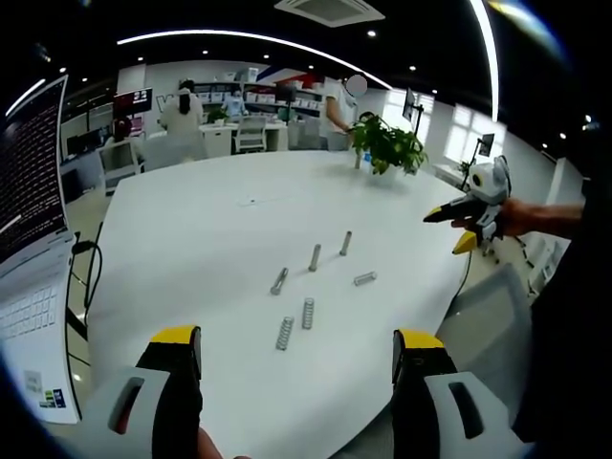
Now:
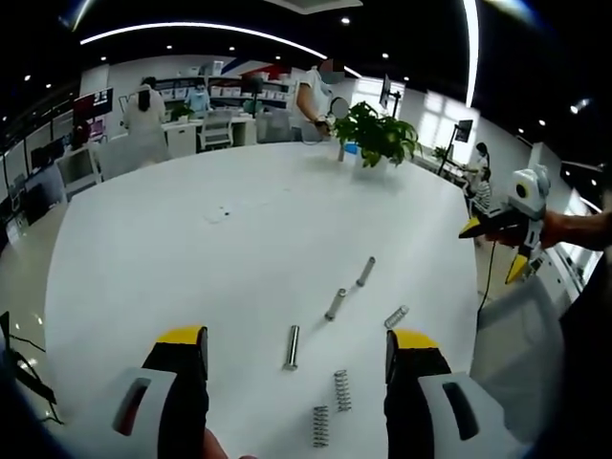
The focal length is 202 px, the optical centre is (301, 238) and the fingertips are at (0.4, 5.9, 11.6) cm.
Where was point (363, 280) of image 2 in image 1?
[345, 251]
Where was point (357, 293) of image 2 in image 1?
[338, 259]
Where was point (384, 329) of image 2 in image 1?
[355, 288]
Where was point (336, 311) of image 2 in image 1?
[316, 264]
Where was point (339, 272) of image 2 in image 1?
[330, 247]
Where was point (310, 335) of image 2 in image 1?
[294, 277]
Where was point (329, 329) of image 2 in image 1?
[310, 277]
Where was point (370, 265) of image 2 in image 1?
[348, 238]
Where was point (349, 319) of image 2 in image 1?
[328, 274]
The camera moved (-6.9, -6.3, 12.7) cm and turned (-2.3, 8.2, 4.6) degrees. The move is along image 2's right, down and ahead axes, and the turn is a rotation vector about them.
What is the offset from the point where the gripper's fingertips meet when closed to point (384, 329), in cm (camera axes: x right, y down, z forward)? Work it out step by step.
Same point in image 1: (355, 288)
Lens distortion: too large to triangulate
Estimated depth: about 25.6 cm
Right of the camera: about 12.1 cm
Down from the camera: about 13.2 cm
From the fingertips = (right, down, depth) - fingertips = (12.1, 13.2, 25.6) - (0.4, 5.9, 11.6) = (11.7, 7.3, 14.0) cm
Between the fingers? no
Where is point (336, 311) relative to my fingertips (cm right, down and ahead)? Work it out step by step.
Same point in image 1: (316, 264)
Lens distortion: too large to triangulate
Estimated depth: about 25.3 cm
Right of the camera: about 4.5 cm
Down from the camera: about 9.6 cm
From the fingertips = (right, down, depth) - fingertips = (4.5, 9.6, 25.3) - (0.4, 5.9, 11.6) = (4.1, 3.7, 13.7) cm
Between the fingers? no
